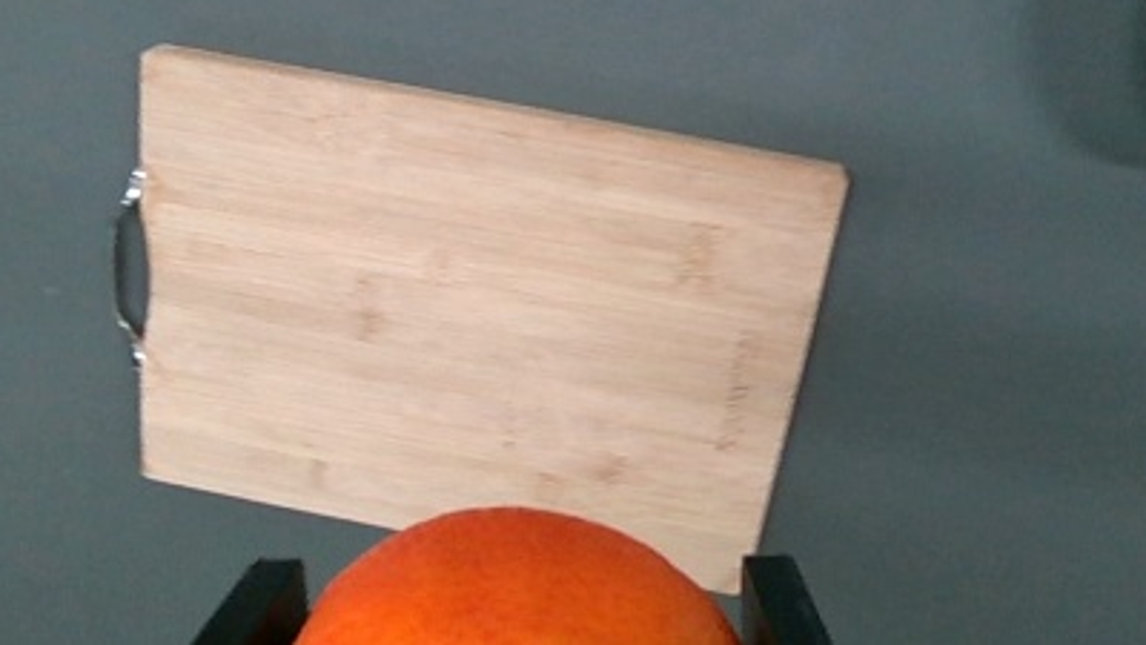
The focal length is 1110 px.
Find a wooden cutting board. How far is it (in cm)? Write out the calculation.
Pixel: (431, 305)
Edges: (149, 259), (796, 380)
Apparent span = √((796 − 149)² + (380 − 259)²) = 658 px
Actual span ≈ 32.6 cm
Depth = focal length × actual span ÷ apparent span = 1110 × 32.6 ÷ 658 = 55.0 cm
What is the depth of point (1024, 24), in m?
0.481
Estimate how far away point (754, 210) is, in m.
0.509
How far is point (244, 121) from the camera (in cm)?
52.1
